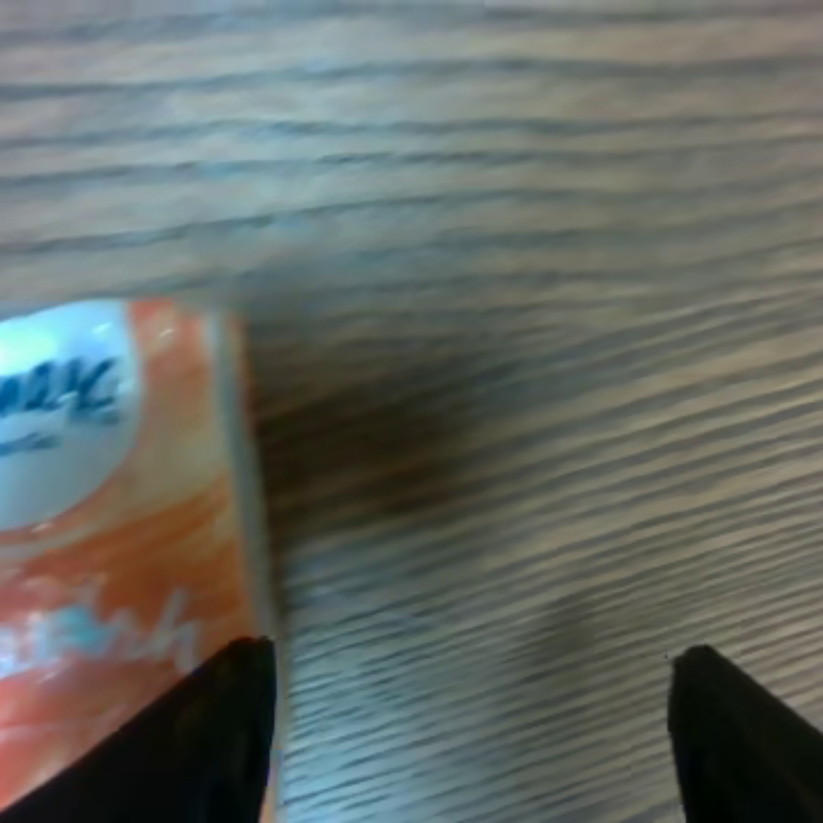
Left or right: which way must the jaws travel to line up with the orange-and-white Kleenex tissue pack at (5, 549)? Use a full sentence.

With the gripper as reference, the orange-and-white Kleenex tissue pack at (5, 549) sits to the left.

